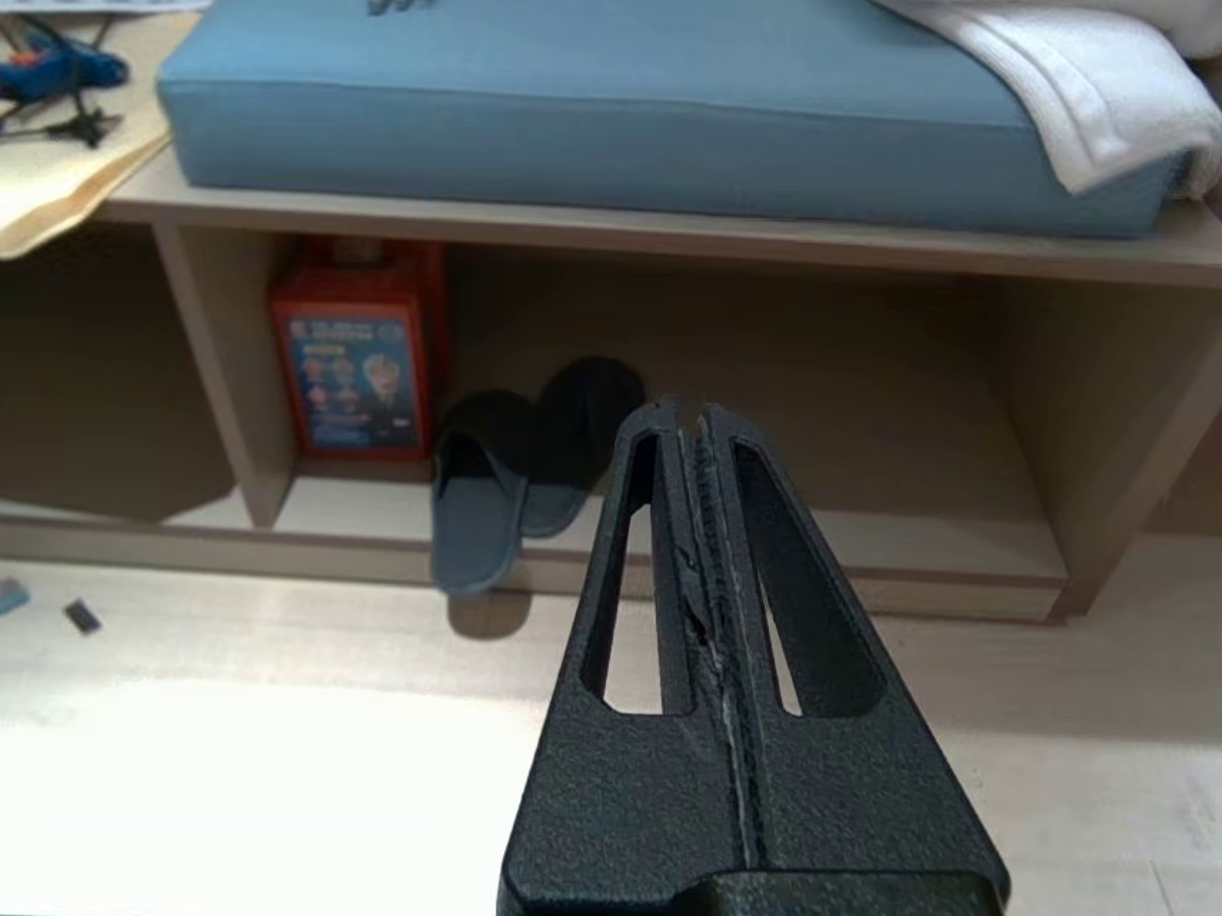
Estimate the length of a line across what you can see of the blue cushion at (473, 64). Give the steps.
Physical span: about 58.4 cm
Edges: (179, 48), (1014, 96)
Span in pixels = sqrt((1014 - 179)^2 + (96 - 48)^2) = 836 px
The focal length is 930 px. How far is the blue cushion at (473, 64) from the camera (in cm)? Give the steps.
Distance = focal length * physical span / span in pixels = 930 * 58.4 / 836 = 65.0 cm
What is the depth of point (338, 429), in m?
0.962
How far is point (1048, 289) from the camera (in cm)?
100.1
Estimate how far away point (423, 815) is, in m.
0.795
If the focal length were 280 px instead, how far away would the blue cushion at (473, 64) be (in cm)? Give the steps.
Distance = focal length * physical span / span in pixels = 280 * 58.4 / 836 = 19.6 cm
